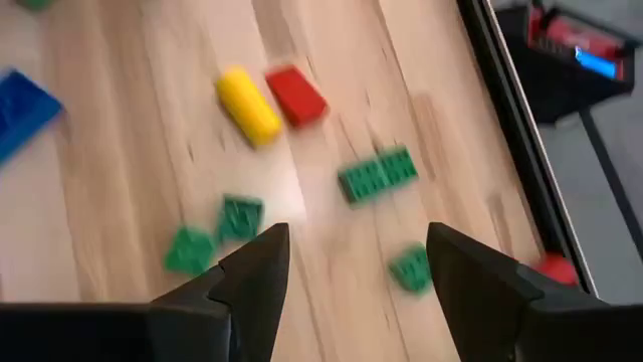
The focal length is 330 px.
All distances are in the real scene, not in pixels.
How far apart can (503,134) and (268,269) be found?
0.339 metres

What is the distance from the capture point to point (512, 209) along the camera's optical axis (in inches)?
12.93

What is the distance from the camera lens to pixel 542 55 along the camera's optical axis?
3.374 ft

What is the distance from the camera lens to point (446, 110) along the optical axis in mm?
333

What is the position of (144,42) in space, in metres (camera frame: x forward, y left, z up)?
(0.275, 0.155, 0.119)

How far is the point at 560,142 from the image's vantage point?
1525 millimetres

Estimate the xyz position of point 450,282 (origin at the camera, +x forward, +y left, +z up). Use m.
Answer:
(0.087, -0.033, -0.026)

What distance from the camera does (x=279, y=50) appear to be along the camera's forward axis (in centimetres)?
30.3

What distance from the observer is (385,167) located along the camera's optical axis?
283 mm

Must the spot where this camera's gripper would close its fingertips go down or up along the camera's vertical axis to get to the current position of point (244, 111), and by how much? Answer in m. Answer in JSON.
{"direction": "up", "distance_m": 0.075}

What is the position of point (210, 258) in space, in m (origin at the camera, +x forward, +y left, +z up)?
(0.237, 0.085, -0.056)

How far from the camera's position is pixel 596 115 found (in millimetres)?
1605

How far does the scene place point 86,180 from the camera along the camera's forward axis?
0.802ft

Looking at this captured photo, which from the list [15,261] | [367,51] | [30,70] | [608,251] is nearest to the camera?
[15,261]

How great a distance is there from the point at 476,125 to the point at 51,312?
36.4cm

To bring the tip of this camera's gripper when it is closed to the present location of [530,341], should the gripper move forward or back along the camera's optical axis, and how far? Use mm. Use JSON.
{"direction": "back", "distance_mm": 52}

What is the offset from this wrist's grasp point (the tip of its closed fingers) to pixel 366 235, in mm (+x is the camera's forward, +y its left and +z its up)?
(179, -25, -28)

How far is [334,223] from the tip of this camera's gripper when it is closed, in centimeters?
17.5

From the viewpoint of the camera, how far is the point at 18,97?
226mm

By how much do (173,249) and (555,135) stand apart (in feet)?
5.839

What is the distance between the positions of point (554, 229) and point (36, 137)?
0.456m

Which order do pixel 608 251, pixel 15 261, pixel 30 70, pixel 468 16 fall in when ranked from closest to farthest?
pixel 15 261, pixel 30 70, pixel 468 16, pixel 608 251

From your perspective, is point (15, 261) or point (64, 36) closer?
point (15, 261)

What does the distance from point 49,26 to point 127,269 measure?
0.673 feet

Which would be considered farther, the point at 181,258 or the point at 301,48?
the point at 301,48

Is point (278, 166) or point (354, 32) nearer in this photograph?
point (278, 166)

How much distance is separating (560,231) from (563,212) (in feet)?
0.064
